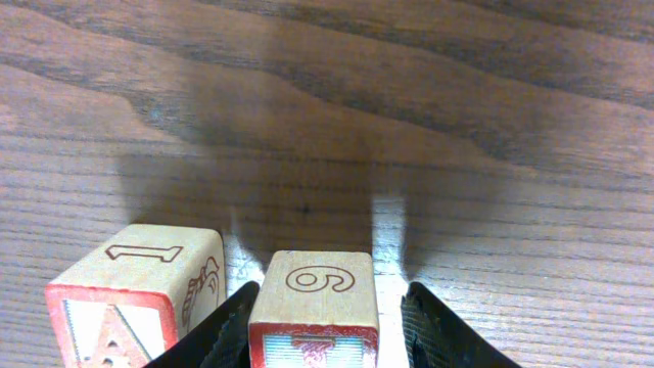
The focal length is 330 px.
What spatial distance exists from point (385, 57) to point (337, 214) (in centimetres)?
4.4

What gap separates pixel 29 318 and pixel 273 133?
113mm

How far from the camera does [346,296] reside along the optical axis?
0.268ft

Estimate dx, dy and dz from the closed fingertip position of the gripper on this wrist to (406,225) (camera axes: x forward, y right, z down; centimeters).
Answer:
(0.1, 2.3, -2.2)

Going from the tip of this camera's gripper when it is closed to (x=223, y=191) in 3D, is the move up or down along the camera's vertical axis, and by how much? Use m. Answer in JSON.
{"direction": "up", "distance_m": 0.032}

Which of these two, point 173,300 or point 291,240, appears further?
point 291,240

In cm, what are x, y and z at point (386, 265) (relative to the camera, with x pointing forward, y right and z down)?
(10.1, 1.7, 2.5)

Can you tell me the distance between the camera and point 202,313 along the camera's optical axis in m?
0.089

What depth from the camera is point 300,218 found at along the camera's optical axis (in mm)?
97

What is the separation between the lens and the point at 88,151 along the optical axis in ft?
0.307

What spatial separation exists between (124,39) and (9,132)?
46mm

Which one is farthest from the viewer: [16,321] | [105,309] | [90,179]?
[16,321]

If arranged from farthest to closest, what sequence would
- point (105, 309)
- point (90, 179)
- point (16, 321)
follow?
point (16, 321) > point (90, 179) > point (105, 309)

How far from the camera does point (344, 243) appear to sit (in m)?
0.099

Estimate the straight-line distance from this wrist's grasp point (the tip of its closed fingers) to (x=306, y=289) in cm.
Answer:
1.4

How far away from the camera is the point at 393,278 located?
102 millimetres

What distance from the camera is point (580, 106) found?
0.082m

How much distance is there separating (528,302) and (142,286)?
0.358 feet

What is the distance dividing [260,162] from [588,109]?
0.086 m

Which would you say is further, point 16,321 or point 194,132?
point 16,321

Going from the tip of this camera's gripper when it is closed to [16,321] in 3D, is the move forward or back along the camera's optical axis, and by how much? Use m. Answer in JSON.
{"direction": "forward", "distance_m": 0.022}

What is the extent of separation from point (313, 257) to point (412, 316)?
0.032 meters

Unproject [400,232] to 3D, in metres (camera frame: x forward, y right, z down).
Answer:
(0.097, 0.021, 0.014)

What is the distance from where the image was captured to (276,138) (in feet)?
0.294

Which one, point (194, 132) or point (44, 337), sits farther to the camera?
point (44, 337)

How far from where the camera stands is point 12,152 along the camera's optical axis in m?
0.095

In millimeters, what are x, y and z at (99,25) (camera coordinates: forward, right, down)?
(82, -57, -40)
